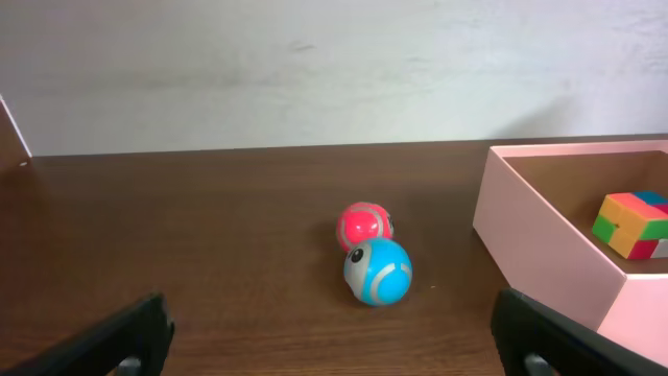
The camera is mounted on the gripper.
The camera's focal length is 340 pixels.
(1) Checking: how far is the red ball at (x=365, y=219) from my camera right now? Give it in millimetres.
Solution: 331 millimetres
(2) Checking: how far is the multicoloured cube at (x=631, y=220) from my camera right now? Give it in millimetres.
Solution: 333 millimetres
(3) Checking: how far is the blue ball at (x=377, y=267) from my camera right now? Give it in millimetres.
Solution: 275 millimetres
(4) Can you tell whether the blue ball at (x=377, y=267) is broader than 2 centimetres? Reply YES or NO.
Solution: YES
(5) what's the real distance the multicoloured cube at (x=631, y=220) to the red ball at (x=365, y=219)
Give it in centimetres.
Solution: 26.5 centimetres
